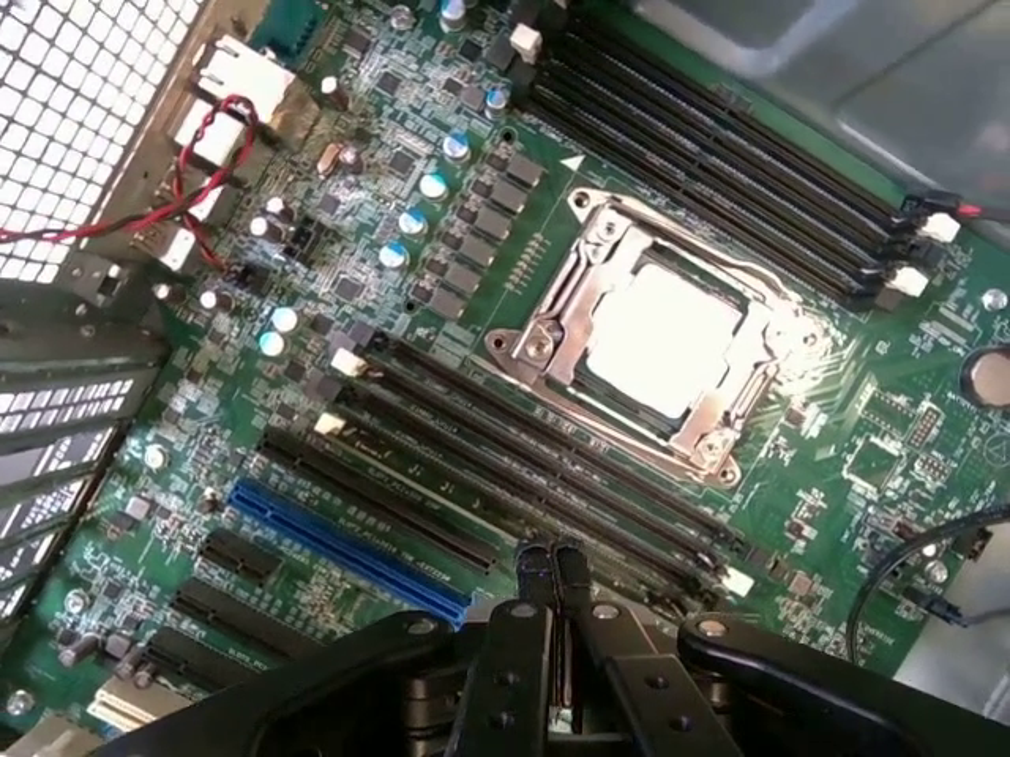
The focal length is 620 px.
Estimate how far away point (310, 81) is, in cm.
20.5
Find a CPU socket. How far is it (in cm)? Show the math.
Location: (657, 338)
Endpoints: (552, 279), (761, 396)
Size in the image = √((761 − 552)² + (396 − 279)²) = 240 px
Actual size ≈ 8.3 cm
Depth = focal length × actual size / size in the image = 620 × 8.3 / 240 = 21.4 cm
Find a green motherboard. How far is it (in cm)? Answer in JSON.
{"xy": [881, 445], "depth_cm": 22.1}
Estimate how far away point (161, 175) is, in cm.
18.8
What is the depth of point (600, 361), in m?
0.209
